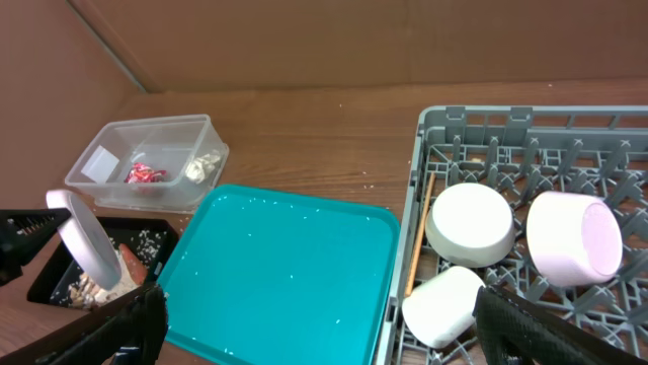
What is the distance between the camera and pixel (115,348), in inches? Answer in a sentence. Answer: Measured from the camera, pixel (115,348) is 2.9 inches away.
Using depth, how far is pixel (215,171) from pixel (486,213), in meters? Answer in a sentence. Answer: The straight-line distance between pixel (215,171) and pixel (486,213) is 0.542 meters.
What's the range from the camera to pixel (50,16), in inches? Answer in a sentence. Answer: In camera coordinates, pixel (50,16) has a depth of 33.7 inches.
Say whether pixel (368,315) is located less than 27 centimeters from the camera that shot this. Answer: No
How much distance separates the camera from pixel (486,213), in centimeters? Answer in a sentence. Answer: The range from the camera to pixel (486,213) is 42.6 centimeters.
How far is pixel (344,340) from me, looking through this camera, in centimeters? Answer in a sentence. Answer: Measured from the camera, pixel (344,340) is 46.9 centimeters away.
